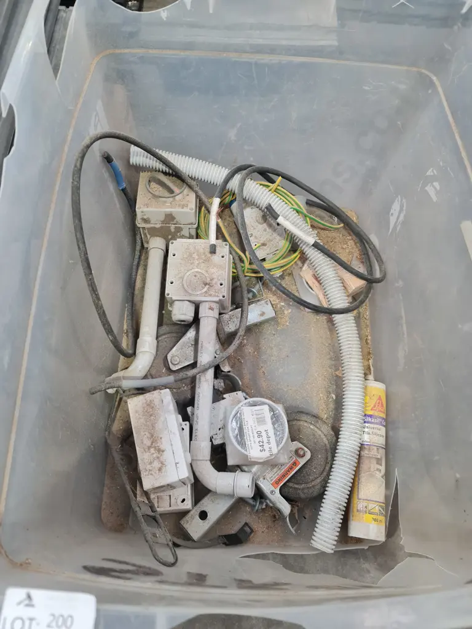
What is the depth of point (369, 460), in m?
0.653
